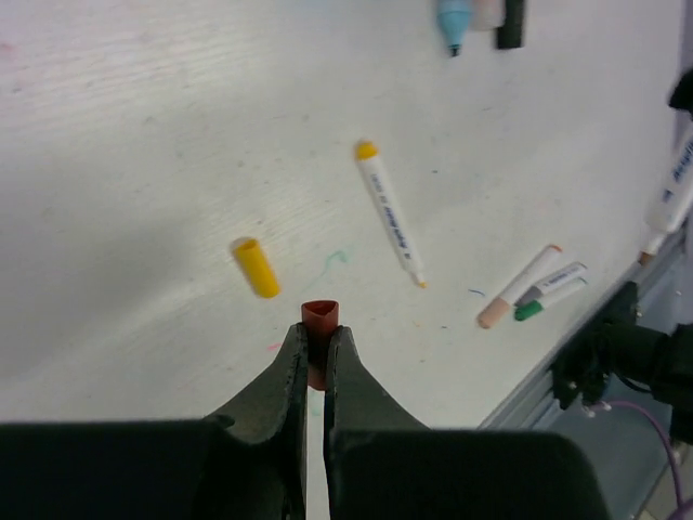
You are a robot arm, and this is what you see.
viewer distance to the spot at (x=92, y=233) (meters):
0.175
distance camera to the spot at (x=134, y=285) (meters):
0.189
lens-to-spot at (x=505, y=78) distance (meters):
0.321
